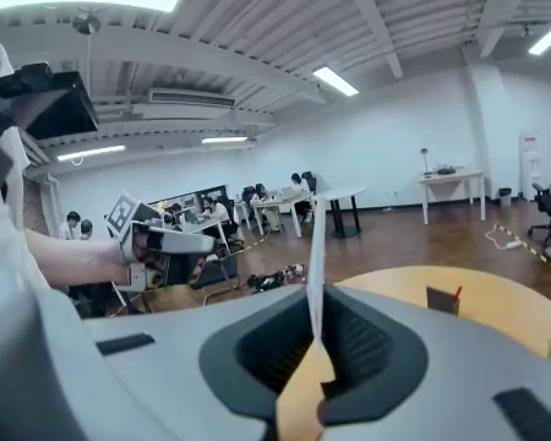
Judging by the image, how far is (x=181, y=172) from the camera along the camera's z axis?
520.9 centimetres

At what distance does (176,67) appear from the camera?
1.96m

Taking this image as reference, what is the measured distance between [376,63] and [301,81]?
151.5 cm

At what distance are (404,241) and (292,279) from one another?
1659 mm

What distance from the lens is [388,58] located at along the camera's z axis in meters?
1.74

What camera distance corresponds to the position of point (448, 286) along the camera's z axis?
509 millimetres

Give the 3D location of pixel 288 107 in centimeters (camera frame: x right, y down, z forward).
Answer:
(24.0, -299.3, 434.4)

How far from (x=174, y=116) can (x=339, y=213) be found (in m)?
3.44

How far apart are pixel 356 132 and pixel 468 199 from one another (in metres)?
2.75

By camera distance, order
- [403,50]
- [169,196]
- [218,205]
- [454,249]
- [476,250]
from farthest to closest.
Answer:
[169,196] → [218,205] → [403,50] → [454,249] → [476,250]

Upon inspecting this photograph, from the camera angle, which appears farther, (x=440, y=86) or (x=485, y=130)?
(x=440, y=86)

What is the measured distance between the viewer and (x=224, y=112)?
129.09 inches

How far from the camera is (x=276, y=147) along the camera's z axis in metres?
5.13

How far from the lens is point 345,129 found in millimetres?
3562

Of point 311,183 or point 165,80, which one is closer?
point 165,80

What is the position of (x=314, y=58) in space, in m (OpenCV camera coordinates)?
(0.497, -2.569, 2.211)

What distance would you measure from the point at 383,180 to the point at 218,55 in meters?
3.73

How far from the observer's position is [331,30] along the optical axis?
1532 millimetres

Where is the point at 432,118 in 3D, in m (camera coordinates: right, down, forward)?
(2.873, -1.849, 2.281)

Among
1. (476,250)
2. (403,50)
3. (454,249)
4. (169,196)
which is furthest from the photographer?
(169,196)

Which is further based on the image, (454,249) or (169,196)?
(169,196)

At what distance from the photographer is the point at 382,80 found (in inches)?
101.94

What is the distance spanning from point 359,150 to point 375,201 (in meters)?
1.24
